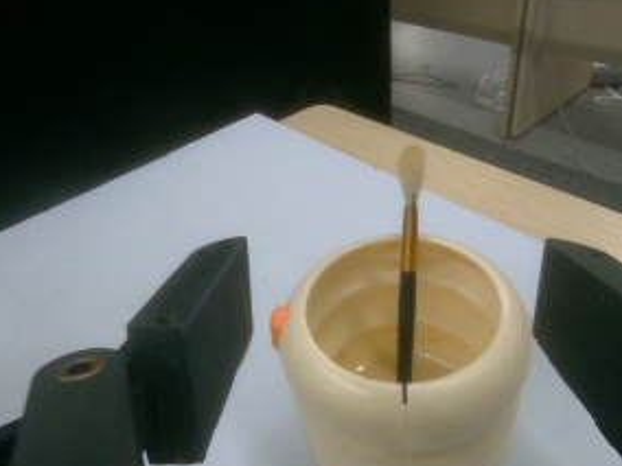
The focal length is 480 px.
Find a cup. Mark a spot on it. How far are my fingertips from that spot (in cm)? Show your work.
Where the fingertips would meet: at (387, 264), depth: about 11.2 cm
Cup: at (419, 449), depth: about 17.3 cm
Ahead = object depth - fingertip depth = 17.3 - 11.2 = 6.1 cm
Right of the fingertips: about 1.7 cm
Down from the fingertips: about 7.1 cm
Total distance = sqrt(ahead^2 + right^2 + down^2) = sqrt(6.1^2 + 1.7^2 + 7.1^2) = 9.5 cm
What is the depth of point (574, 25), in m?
1.480
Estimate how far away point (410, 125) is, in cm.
196.4
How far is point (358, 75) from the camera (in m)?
1.267
